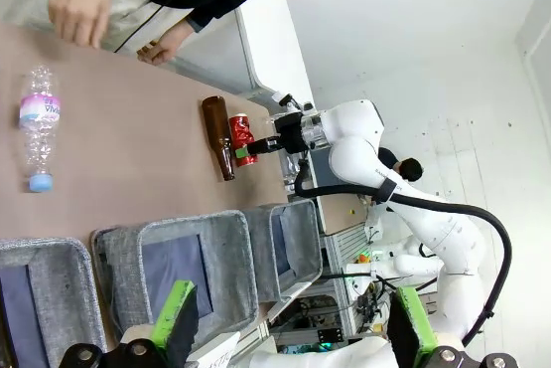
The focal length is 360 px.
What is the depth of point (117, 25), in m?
0.63
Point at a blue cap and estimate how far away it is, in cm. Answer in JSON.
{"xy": [40, 182], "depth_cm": 39.3}
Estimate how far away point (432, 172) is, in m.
3.35
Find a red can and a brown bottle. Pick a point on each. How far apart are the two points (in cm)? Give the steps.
Red can: pixel (238, 122), depth ≈ 88.2 cm
Brown bottle: pixel (214, 110), depth ≈ 79.6 cm
Difference in the image plane ≈ 4.8 cm
Depth difference = 88.2 - 79.6 = 8.6 cm
Distance = √(difference in the image plane² + depth difference²) = √(4.8² + 8.6²) = 9.8 cm
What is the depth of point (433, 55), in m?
3.17
